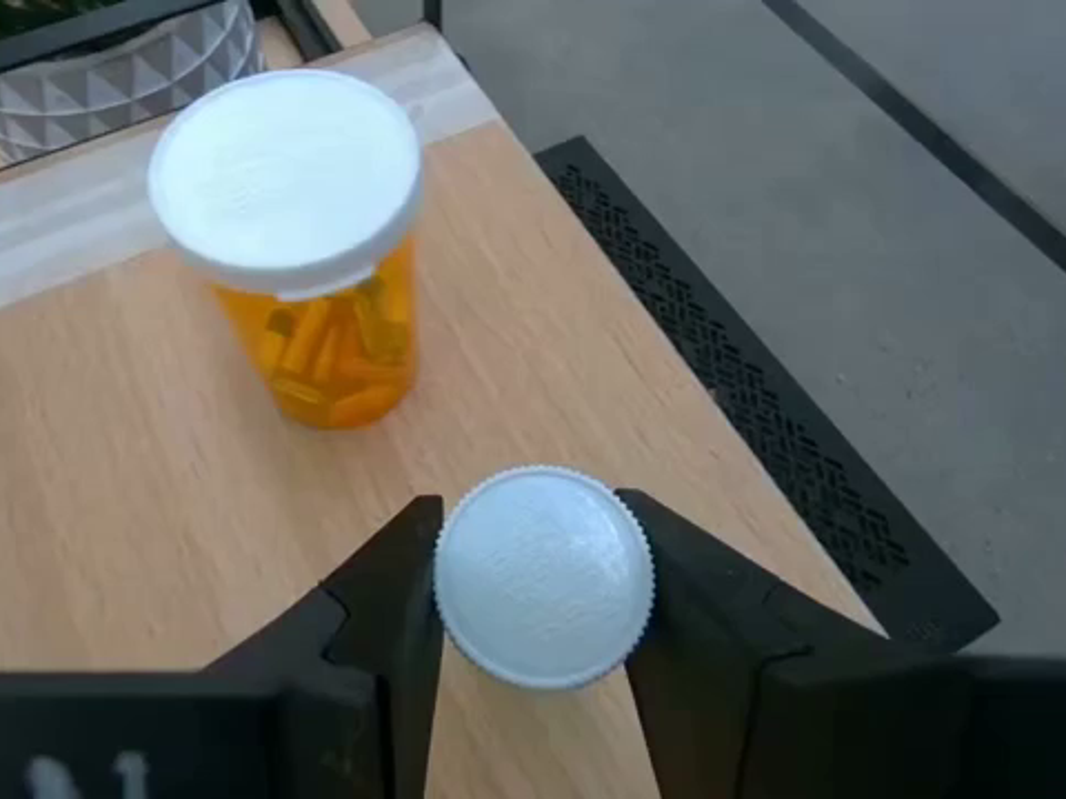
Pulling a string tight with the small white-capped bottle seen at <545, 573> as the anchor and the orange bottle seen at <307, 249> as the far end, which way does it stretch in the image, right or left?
left
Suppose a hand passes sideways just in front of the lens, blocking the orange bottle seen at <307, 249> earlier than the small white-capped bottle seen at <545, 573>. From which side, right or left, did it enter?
left
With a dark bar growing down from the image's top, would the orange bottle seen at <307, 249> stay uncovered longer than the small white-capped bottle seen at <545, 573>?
no
